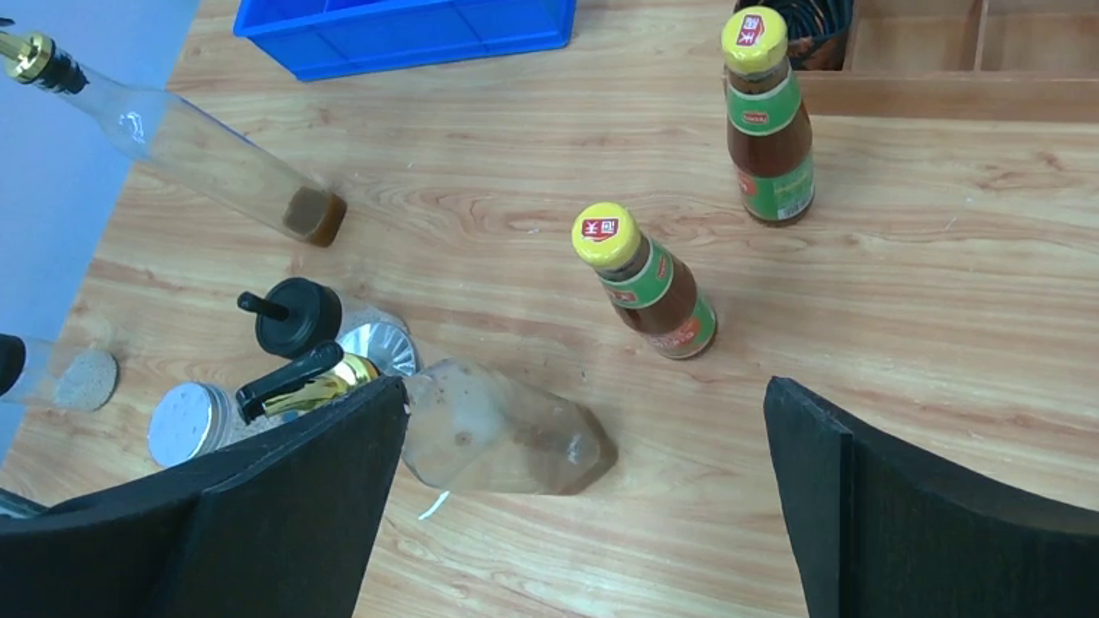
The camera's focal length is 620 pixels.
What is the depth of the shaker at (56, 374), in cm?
62.0
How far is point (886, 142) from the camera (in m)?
0.465
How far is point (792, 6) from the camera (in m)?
0.474
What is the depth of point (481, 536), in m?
0.480
